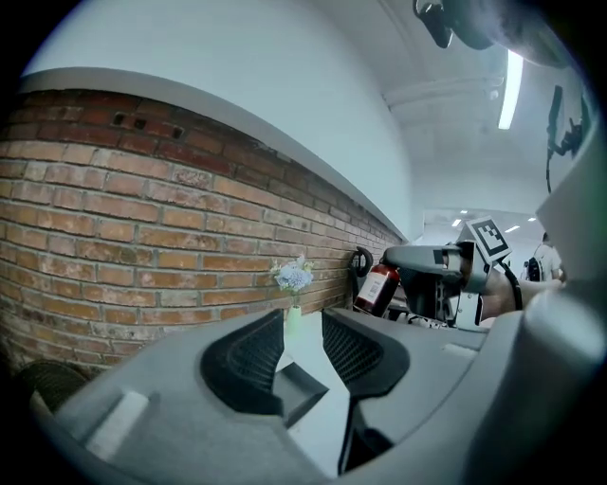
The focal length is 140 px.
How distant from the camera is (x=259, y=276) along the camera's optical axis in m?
0.51

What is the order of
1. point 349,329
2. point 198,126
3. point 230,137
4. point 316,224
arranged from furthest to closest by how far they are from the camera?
point 316,224, point 230,137, point 198,126, point 349,329

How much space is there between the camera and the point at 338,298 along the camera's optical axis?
36.33 inches

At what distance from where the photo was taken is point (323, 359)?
1.335ft

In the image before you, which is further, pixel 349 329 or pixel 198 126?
pixel 198 126

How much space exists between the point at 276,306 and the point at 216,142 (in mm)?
643

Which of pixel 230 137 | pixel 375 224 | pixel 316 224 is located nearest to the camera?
pixel 230 137

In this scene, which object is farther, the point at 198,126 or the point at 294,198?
the point at 294,198

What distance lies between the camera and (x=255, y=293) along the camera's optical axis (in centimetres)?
50.0

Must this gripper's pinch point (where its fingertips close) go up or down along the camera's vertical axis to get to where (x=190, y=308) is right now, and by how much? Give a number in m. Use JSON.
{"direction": "down", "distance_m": 0.152}

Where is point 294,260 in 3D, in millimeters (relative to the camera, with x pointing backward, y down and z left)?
(-617, 83, 36)

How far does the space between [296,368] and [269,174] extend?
0.62 meters

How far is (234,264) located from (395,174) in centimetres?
152.0

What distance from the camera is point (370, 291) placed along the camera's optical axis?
18.0 cm

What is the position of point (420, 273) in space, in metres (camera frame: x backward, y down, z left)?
(-0.171, 0.047, -0.171)

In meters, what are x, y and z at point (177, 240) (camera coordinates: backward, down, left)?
(-0.318, -0.002, 0.341)

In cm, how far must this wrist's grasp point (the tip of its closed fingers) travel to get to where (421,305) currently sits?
19.2

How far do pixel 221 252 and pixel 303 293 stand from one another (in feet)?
1.41

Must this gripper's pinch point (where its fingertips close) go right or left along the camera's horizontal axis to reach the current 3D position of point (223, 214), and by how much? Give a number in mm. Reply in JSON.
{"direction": "left", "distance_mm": 250}

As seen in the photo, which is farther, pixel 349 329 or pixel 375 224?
pixel 375 224

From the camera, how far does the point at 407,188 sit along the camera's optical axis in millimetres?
1620

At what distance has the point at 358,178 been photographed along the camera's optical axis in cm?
64.9

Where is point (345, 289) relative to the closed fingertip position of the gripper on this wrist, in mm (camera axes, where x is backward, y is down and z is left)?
(-872, 298, -302)

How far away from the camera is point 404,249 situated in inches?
6.74

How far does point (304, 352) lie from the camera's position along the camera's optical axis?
432 millimetres

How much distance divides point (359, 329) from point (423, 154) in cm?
266.2

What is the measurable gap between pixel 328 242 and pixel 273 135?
1.850 feet
